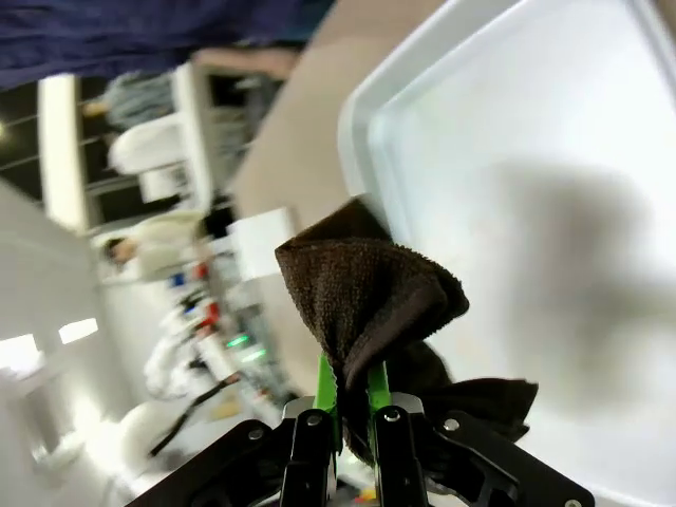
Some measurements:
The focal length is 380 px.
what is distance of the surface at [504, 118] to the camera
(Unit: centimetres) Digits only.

21.4

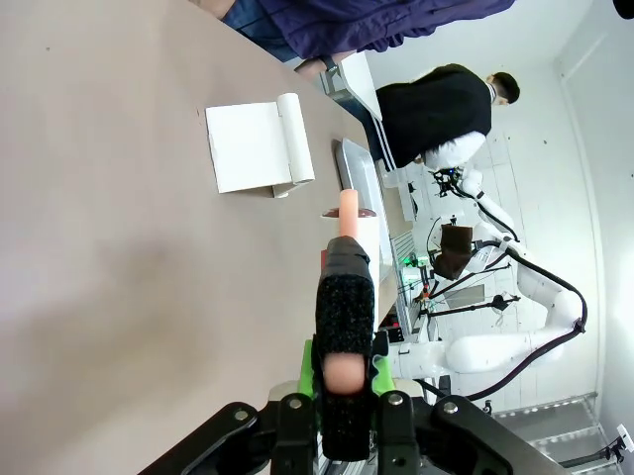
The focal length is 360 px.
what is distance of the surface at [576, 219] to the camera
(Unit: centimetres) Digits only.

330.8

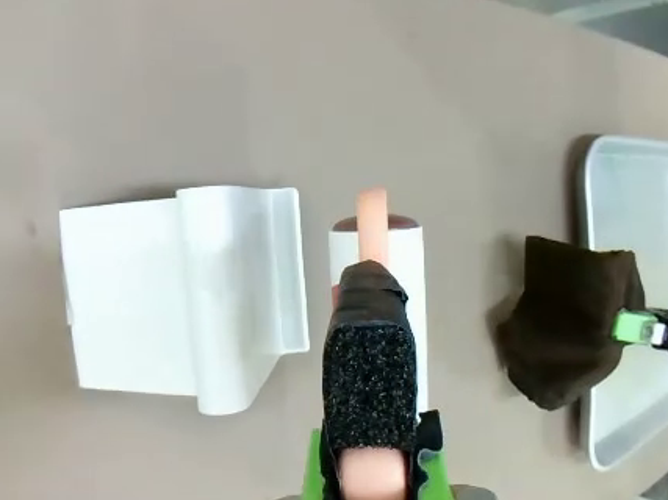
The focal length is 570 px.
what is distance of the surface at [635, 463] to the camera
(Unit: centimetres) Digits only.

59.3

